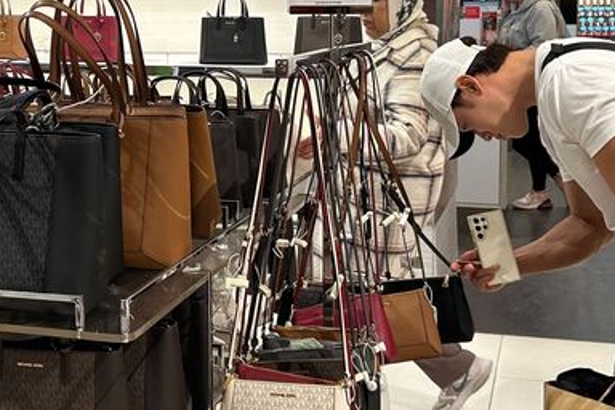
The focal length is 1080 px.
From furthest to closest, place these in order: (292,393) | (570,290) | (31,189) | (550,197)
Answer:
(550,197), (570,290), (292,393), (31,189)

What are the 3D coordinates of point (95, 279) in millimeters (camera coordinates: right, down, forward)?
(-335, 118, 1687)

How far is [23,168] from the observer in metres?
1.67

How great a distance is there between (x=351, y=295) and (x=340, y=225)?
204 mm

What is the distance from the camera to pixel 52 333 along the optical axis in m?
1.66

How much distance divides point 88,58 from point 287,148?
59cm

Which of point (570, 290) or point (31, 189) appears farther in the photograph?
point (570, 290)

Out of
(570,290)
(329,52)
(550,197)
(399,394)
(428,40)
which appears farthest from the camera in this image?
(550,197)

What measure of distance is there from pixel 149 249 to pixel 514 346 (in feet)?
10.6

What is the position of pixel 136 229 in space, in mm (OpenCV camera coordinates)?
(-298, 43, 1867)

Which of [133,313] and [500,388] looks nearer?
[133,313]

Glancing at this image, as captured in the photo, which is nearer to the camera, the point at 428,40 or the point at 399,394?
the point at 428,40

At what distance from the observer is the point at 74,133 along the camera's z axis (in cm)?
166

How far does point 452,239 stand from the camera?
5782 mm

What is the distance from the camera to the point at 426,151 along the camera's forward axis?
3.42 meters

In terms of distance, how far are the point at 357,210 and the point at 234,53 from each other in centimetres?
226

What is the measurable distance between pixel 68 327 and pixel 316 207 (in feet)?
3.12

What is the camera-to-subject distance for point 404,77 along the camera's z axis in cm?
339

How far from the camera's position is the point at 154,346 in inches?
73.4

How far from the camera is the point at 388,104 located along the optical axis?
132 inches

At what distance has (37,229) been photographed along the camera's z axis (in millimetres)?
1681

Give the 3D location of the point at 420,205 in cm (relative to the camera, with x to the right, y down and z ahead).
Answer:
(36, 0, 347)

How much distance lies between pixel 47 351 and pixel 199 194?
1.48 ft
